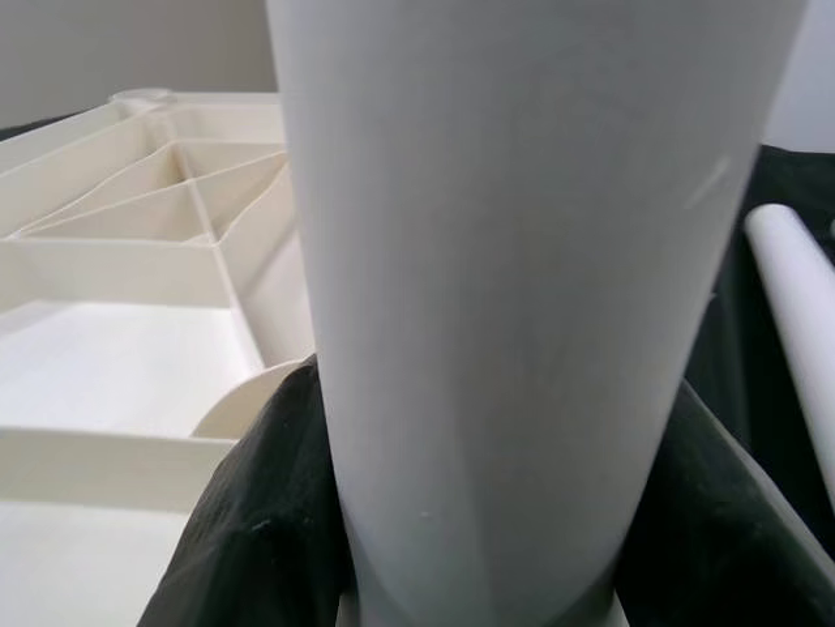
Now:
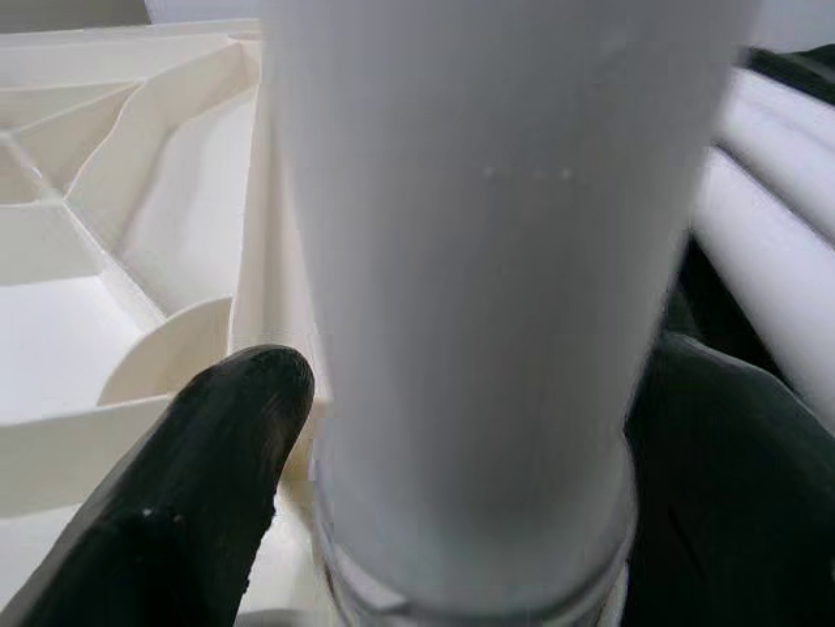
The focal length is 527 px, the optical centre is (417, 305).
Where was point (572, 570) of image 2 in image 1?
out of view
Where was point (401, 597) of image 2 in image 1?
out of view
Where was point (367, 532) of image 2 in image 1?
out of view
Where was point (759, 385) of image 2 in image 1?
on the gripper
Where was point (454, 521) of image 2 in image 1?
out of view
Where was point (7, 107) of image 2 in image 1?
[199, 160]
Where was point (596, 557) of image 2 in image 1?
out of view
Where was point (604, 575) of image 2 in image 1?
out of view
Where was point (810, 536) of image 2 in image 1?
on the gripper
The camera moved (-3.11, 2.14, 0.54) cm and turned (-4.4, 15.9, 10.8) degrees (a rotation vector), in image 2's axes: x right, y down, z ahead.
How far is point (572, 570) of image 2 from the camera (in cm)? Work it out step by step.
In image 1: out of view, so can't triangulate
Estimated depth ≈ 6.2 cm
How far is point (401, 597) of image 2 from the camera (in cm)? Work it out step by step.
In image 1: out of view, so can't triangulate
Estimated depth ≈ 6.1 cm
